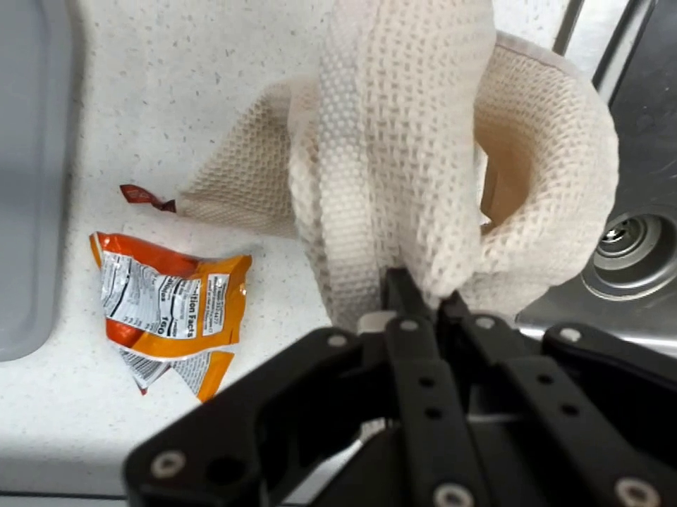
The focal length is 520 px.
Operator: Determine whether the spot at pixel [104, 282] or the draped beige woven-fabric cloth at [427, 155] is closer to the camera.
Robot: The draped beige woven-fabric cloth at [427, 155], by the look of it.
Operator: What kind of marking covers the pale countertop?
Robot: The countertop is covered with small scattered speckles.
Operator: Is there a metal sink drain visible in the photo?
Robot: Yes
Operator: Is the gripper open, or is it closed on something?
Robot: Closed on the cloth
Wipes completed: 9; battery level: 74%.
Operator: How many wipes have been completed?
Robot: 9 wipes have been completed.
